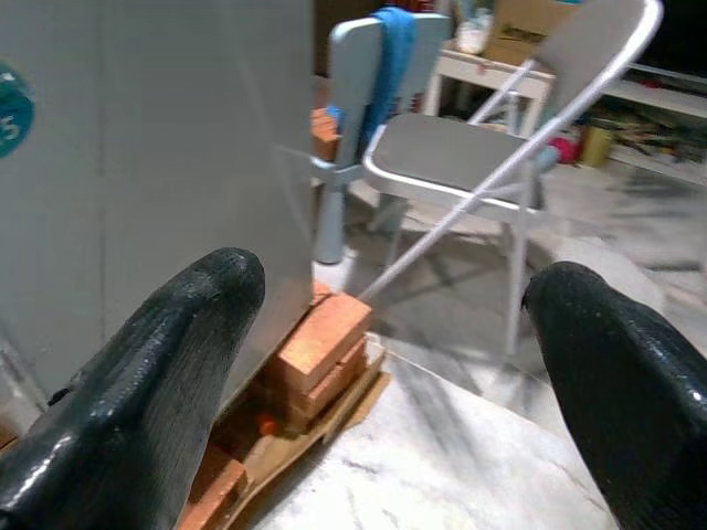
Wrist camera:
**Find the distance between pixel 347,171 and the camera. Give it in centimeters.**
Its depth is about 116.1 centimeters.

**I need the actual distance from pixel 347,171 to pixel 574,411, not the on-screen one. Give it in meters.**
Straight line: 1.106 meters.

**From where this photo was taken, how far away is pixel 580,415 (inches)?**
It's 3.3 inches away.

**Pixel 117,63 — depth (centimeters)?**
36.1 centimeters or so.

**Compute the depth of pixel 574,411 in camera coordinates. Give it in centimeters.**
I'd estimate 8.6 centimeters.

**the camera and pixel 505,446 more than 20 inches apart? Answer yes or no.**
yes

